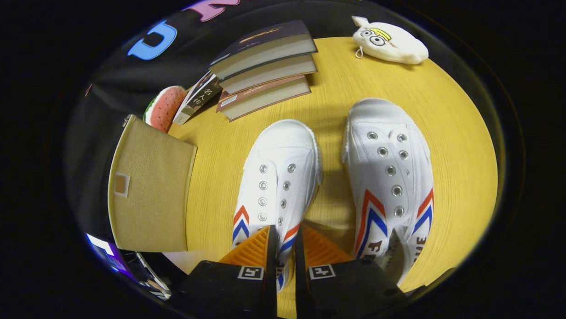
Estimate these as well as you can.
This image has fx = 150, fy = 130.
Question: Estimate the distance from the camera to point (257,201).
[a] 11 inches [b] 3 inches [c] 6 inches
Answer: [c]

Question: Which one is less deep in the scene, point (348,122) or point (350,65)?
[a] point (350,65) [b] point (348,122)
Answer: [b]

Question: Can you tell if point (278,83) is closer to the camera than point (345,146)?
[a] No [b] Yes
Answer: [a]

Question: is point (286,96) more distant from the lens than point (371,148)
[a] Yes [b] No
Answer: [a]

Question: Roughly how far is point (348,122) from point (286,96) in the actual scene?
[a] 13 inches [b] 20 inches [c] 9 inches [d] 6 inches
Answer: [d]

